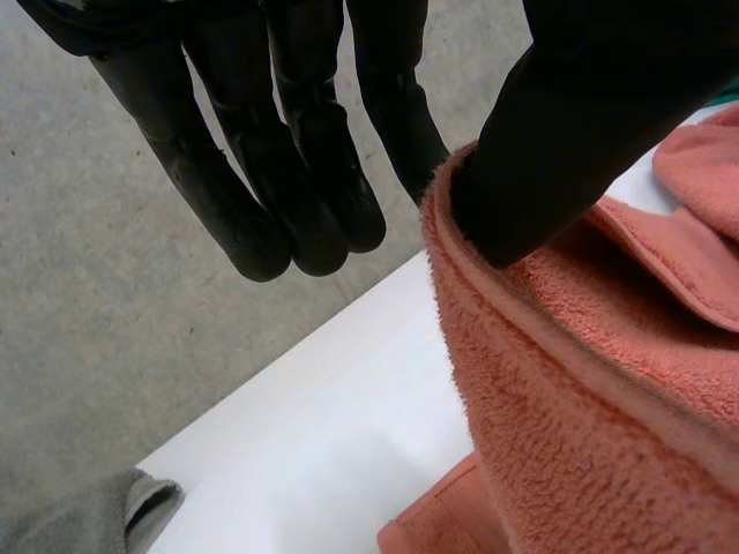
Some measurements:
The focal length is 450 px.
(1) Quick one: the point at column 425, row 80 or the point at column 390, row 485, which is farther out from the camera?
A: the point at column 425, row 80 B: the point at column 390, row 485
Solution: A
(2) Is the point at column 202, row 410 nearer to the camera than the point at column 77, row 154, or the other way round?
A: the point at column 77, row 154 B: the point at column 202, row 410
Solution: A
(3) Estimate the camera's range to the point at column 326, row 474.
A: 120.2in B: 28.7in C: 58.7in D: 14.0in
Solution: D
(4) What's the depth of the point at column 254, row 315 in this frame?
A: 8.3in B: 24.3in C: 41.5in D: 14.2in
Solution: B
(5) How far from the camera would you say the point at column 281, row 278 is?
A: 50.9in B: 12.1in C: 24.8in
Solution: C
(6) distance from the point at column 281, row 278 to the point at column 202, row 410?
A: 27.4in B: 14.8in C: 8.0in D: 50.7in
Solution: C
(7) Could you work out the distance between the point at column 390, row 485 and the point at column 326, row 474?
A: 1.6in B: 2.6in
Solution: B
